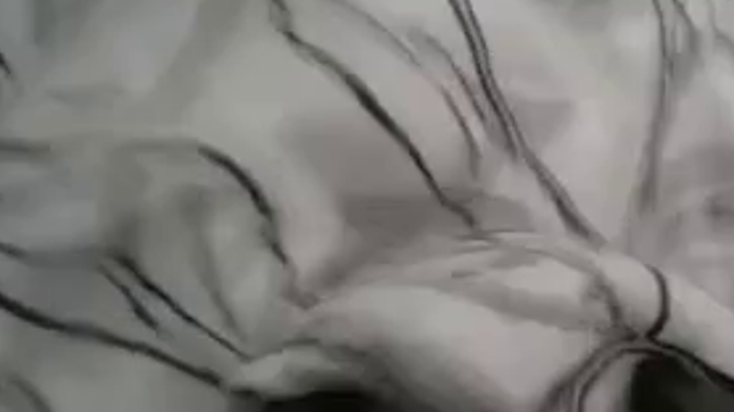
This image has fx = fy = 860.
Need depth of point (117, 344) from the camera. (in centimetres)
around 14.3 centimeters
Find the distance between point (297, 33) and the camera. (in centimetres)
around 16.1 centimeters
Point (645, 1) closer than 42 centimeters to the lens? Return a boolean.
true
From this vantage point, how far off is point (46, 349)? (in centimetres)
around 14.4 centimeters
Point (172, 365) is how far from the camera? (in centimetres)
around 14.3 centimeters
How far does point (421, 46) lie from the point of view of this shot? (in centimetres)
around 16.4 centimeters
